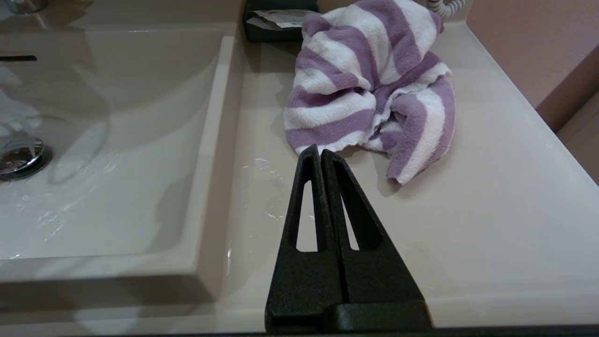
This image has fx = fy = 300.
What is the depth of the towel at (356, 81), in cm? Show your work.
Actual span ≈ 16.5 cm
Opposite edges: (295, 68), (454, 102)
Span in pixels = sqrt((454 - 295)^2 + (102 - 68)^2) = 163 px
Depth = focal length * actual span / span in pixels = 300 * 16.5 / 163 = 30.4 cm
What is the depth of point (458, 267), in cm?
24.1
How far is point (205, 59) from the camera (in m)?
0.388
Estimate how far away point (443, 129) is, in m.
0.286
